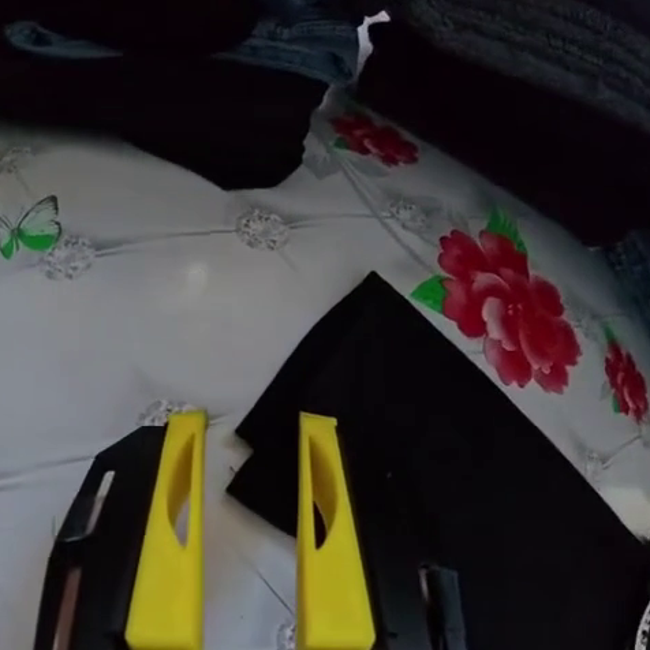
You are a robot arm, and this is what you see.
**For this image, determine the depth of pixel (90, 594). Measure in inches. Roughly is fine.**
Roughly 2 inches.

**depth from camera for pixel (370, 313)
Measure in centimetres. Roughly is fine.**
Roughly 21 centimetres.

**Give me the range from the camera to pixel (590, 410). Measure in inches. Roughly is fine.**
Roughly 10 inches.

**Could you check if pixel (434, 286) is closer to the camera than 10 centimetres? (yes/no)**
No.

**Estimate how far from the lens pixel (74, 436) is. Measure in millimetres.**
Roughly 132 millimetres.

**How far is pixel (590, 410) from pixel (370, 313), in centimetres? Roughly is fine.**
Roughly 19 centimetres.

